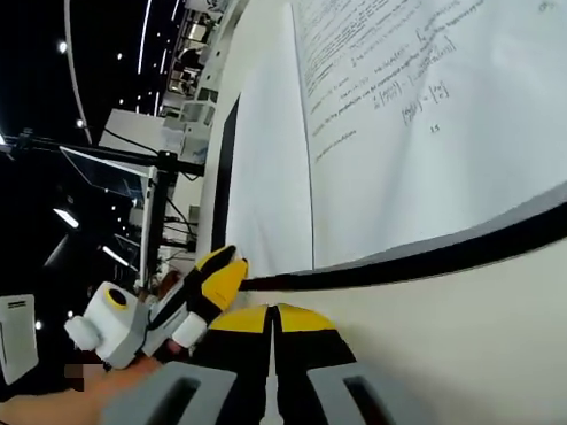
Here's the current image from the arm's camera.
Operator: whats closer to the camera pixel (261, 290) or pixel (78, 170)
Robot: Pixel (261, 290), I think.
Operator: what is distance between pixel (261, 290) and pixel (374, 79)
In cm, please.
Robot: Looks like 16.4 centimeters.
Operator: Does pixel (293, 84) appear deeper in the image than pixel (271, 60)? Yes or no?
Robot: no
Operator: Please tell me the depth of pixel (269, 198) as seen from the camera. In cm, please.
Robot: 18.0 centimeters, roughly.
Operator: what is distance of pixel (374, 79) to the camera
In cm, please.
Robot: 9.0 centimeters, roughly.
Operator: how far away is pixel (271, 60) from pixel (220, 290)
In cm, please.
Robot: 25.1 centimeters or so.
